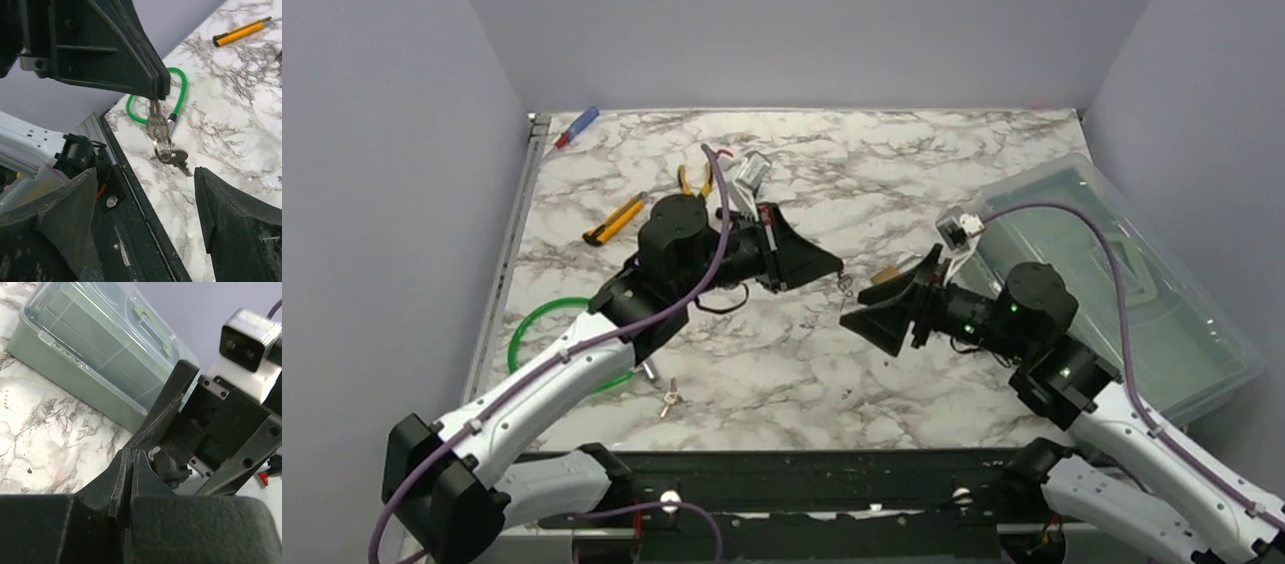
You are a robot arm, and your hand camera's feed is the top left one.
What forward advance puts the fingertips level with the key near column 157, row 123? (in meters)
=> 0.022
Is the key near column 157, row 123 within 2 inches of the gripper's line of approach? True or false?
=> true
